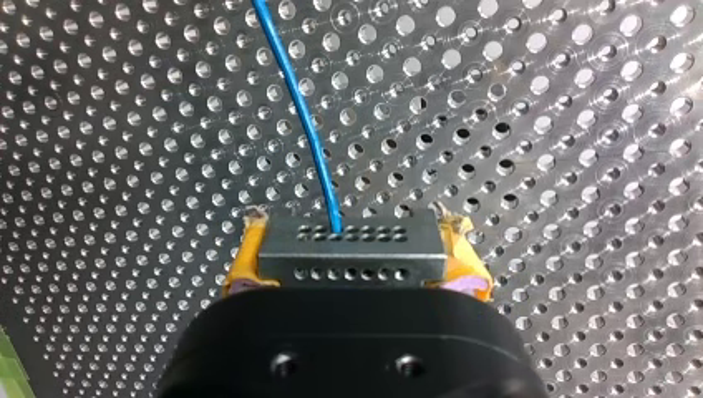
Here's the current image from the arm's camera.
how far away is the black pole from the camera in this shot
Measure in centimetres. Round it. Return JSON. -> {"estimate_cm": null}
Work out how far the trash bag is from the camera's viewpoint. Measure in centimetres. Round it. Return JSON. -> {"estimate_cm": null}
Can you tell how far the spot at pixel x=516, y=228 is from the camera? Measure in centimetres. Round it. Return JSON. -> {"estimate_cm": 31}
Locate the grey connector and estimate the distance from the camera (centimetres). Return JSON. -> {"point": [349, 249], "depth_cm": 11}
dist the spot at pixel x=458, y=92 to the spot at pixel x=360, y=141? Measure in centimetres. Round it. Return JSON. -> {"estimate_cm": 7}
